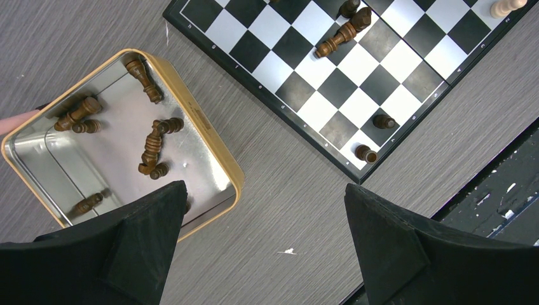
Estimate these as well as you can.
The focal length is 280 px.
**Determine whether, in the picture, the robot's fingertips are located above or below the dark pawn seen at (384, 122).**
below

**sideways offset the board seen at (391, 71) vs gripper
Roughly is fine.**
13 cm to the right

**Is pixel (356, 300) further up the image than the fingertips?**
no

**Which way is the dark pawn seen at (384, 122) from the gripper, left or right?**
right

